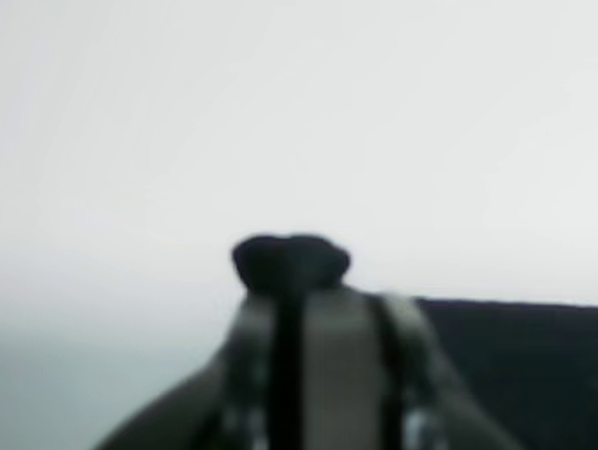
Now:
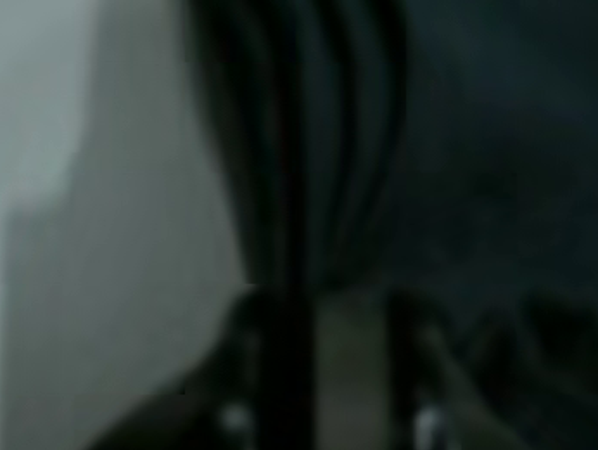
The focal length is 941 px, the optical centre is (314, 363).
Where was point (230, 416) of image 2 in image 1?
on the gripper
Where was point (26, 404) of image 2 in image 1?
out of view
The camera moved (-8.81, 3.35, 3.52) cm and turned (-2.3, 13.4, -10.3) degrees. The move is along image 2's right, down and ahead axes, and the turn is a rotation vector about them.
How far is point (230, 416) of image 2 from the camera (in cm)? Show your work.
Same point in image 1: it moves with the camera, so can't triangulate
Estimated depth ≈ 9.5 cm
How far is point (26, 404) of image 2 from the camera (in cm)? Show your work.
Same point in image 1: out of view, so can't triangulate
Estimated depth ≈ 18.8 cm
